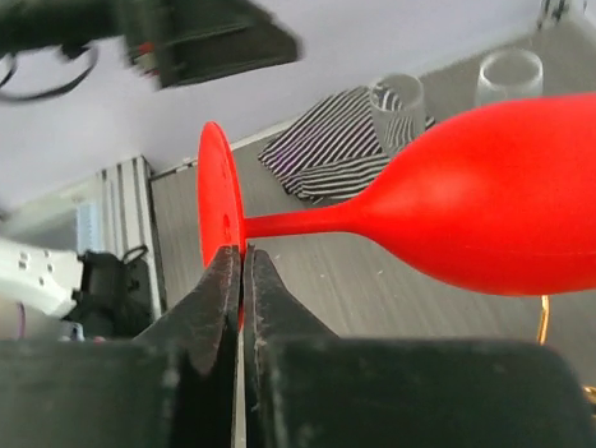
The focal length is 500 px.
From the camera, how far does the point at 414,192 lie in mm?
177

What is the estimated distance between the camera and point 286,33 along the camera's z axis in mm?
282

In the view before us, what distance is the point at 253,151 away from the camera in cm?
80.1

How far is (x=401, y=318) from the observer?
0.605m

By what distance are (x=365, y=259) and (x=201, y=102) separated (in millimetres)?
375

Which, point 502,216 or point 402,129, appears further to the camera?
point 402,129

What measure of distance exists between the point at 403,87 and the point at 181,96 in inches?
15.93

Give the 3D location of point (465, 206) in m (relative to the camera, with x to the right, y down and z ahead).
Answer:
(0.055, -0.006, 0.172)

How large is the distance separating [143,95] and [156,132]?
80 mm

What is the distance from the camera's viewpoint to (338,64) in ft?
2.684

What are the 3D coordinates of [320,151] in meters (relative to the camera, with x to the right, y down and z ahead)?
(0.032, -0.106, 0.734)

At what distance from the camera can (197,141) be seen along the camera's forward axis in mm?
862

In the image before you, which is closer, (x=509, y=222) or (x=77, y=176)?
(x=509, y=222)

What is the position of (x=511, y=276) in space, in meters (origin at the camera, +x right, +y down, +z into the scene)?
(0.072, 0.017, 0.177)

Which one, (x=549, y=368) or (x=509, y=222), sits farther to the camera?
(x=509, y=222)

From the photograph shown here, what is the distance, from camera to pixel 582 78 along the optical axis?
0.716 metres

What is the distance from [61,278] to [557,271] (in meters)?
0.507

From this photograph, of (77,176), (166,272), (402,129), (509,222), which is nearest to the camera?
(509,222)

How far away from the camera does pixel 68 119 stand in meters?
0.749

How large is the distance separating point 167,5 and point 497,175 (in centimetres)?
18.3

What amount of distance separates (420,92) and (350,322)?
28.0 centimetres

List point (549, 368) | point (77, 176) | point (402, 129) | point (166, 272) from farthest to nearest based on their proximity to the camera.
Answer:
point (77, 176) > point (166, 272) > point (402, 129) > point (549, 368)

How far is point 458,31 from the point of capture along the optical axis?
837mm
